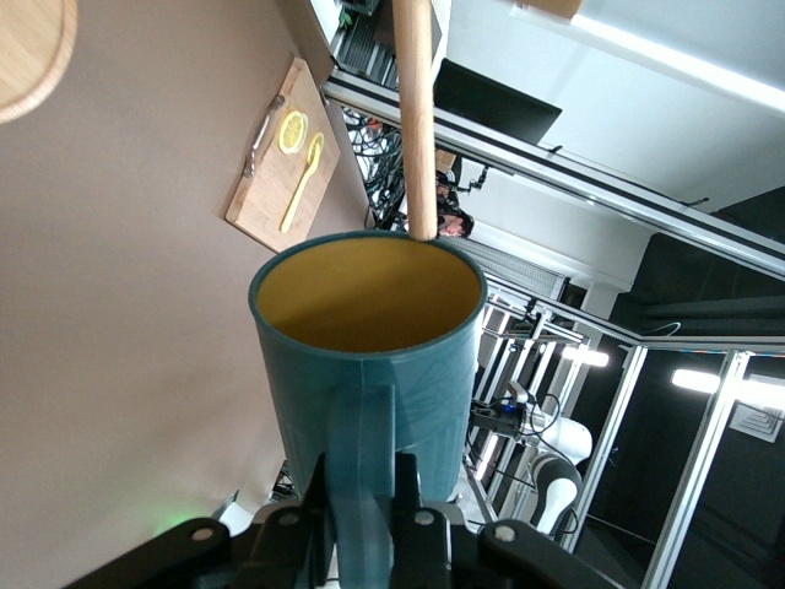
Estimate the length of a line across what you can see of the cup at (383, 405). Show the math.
Actual span ≈ 7.1 cm
Endpoints: (279, 431), (472, 384)
Span in the image = √((472 − 279)² + (431 − 384)²) = 199 px
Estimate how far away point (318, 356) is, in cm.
13.4
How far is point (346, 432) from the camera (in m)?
0.126
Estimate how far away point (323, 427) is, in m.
0.152
